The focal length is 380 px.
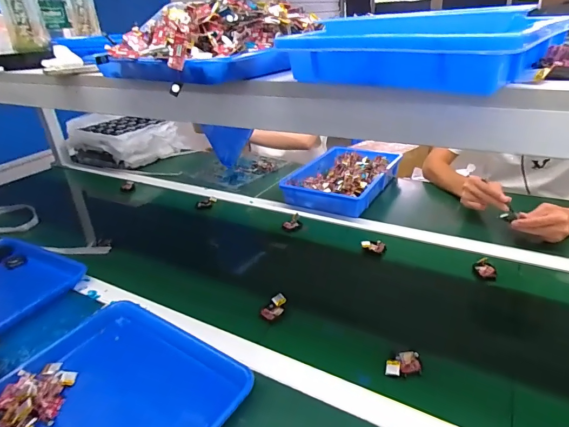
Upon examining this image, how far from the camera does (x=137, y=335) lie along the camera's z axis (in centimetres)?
66.1

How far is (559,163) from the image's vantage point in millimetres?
933

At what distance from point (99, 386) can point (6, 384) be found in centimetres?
12.4

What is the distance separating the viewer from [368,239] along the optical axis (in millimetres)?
812

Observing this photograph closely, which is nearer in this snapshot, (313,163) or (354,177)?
(354,177)

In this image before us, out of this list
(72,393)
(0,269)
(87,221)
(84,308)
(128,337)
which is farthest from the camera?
(87,221)

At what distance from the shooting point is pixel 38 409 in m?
0.545

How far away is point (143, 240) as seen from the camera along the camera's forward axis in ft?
5.138

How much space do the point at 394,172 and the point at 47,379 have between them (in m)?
0.915

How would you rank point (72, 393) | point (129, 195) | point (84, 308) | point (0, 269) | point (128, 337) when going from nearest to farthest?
point (72, 393) < point (128, 337) < point (84, 308) < point (0, 269) < point (129, 195)

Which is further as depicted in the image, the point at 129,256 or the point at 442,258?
the point at 129,256

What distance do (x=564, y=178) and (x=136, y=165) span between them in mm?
1338

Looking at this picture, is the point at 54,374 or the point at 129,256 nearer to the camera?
the point at 54,374

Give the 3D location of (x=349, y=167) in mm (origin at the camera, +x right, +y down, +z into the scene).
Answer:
(185, -131, 1047)

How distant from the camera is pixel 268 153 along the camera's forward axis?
1.384 metres

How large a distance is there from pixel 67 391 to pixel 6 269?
43.9 cm

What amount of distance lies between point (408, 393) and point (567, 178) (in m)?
0.809

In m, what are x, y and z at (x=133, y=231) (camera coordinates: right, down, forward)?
(-0.592, 0.064, 1.555)

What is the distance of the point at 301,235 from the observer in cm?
92.4

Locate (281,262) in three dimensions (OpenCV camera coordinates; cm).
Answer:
(-0.5, 15.7, 125.6)

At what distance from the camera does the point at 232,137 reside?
1097 mm

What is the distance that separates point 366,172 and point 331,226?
0.246 m

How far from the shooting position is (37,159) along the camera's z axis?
6.070 feet
